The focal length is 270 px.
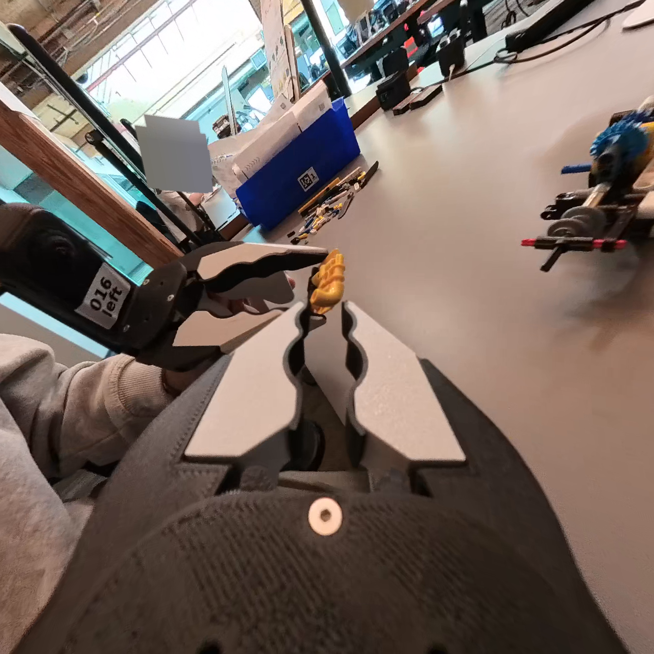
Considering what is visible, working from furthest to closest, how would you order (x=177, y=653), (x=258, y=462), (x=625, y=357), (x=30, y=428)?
(x=30, y=428) > (x=625, y=357) > (x=258, y=462) > (x=177, y=653)

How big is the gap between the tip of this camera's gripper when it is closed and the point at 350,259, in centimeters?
19.9

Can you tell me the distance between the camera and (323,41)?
4.411 feet

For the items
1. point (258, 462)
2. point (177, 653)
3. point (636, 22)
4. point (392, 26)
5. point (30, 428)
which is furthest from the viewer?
point (392, 26)

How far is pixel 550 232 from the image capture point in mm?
152

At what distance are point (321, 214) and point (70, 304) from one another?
0.387m

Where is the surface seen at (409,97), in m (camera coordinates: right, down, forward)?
(0.184, -0.514, 0.615)

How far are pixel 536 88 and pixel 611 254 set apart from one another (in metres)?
0.331

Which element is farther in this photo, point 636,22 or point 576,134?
point 636,22

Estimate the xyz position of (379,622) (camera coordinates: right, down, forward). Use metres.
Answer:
(0.007, 0.042, 0.039)

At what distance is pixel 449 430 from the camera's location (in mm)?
70

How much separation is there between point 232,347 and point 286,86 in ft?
4.474

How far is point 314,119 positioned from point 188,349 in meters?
0.552

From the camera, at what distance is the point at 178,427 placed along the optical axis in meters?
0.070

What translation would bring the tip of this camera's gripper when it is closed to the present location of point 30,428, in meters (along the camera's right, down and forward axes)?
(-0.293, 0.115, 0.119)

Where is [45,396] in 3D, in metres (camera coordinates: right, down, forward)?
(-0.294, 0.072, 0.286)

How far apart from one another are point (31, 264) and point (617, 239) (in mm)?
295

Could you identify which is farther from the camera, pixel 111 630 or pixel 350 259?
pixel 350 259

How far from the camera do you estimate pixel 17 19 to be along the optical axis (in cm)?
357.0

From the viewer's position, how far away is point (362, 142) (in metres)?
0.643

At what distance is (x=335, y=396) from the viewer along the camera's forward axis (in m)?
0.213

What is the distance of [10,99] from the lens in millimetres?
1283

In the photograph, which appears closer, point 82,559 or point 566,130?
point 82,559

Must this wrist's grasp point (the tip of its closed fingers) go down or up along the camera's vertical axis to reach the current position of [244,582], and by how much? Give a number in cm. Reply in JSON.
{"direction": "down", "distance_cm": 5.4}

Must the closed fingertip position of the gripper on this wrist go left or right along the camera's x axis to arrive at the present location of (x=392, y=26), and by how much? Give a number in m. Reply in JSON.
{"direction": "right", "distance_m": 0.449}

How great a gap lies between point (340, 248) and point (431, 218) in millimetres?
118

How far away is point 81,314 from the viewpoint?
17.8 centimetres
